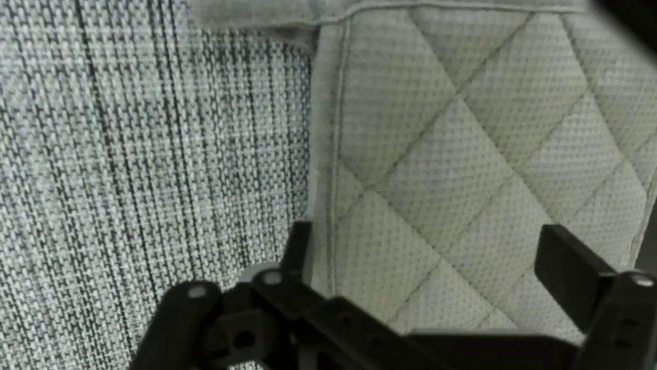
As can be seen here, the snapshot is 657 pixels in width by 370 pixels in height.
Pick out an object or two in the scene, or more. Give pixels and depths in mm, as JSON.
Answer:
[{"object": "woven grey placemat", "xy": [120, 185], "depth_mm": 139}, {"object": "grey pot holder", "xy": [445, 156], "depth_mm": 171}]

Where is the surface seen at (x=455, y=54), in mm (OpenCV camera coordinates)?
(48, -49, 157)

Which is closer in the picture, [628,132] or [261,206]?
[261,206]

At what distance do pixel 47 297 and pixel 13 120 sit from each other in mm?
58

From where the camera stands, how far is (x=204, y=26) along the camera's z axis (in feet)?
0.41

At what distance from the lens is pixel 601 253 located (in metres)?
0.23

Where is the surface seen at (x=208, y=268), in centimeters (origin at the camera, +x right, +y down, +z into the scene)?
(-4.5, 3.1, 15.8)

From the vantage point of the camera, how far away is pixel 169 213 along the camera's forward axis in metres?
0.15

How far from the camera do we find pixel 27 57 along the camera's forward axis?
0.395ft

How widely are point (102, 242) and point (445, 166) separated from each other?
130 millimetres

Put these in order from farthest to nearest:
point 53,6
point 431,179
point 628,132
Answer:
point 628,132
point 431,179
point 53,6

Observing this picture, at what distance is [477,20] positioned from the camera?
6.12 inches

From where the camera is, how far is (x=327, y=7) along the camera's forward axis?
0.14 meters

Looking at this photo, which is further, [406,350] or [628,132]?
[628,132]

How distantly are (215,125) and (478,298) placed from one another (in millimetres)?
151

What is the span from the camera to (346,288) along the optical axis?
0.17 m

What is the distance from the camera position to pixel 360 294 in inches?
7.00

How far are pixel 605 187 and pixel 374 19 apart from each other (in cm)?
15.9
